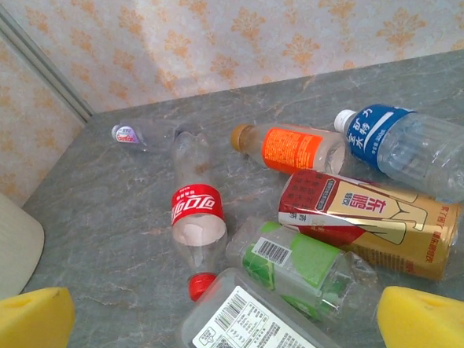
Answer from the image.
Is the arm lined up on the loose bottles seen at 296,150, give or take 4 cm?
nope

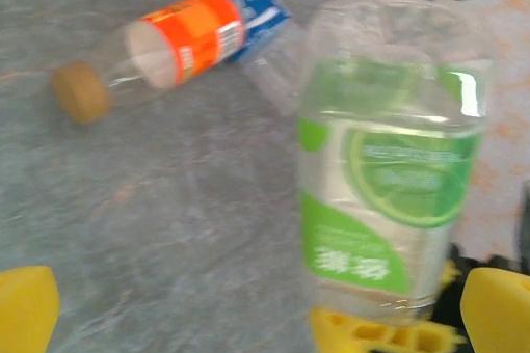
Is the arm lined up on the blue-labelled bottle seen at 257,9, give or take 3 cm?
yep

